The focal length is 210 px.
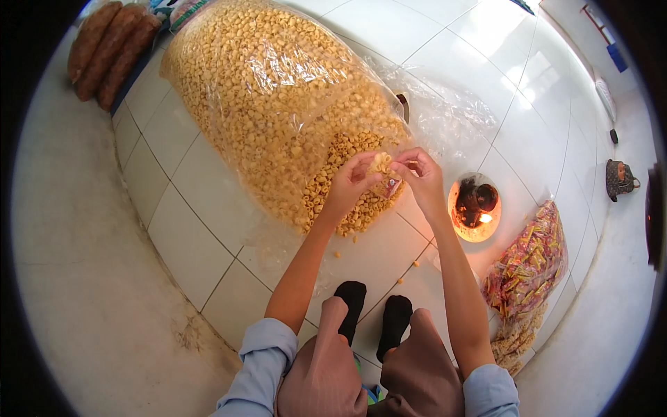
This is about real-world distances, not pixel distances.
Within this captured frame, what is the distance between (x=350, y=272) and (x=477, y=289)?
1.173 ft

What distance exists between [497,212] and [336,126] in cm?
52.4

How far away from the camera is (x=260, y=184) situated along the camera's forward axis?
1.533ft

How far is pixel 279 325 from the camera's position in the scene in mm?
269

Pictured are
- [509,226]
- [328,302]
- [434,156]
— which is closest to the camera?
[328,302]

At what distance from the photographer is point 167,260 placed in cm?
63.1

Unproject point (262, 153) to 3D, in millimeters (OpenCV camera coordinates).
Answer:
(-166, -143, 443)

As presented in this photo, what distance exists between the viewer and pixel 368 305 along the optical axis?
0.560 meters

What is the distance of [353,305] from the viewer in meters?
0.529

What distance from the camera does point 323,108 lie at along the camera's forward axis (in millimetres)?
436

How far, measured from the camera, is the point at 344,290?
1.776 ft

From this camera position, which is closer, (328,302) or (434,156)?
(328,302)

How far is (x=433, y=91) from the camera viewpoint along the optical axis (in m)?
0.543

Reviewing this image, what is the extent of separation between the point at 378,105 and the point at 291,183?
0.915ft

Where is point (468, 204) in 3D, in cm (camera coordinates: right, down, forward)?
(36.1, -3.2, 50.1)

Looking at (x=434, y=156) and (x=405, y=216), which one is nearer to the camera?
(x=434, y=156)

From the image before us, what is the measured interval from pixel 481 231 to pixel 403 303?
311 mm

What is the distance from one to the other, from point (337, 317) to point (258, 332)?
0.410 feet

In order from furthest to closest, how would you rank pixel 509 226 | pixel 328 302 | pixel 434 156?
pixel 509 226 → pixel 434 156 → pixel 328 302

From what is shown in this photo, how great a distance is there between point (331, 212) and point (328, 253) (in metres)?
0.239

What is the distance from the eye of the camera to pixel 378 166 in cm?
31.8

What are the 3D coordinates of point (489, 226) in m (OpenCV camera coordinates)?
(0.450, 0.028, 0.511)
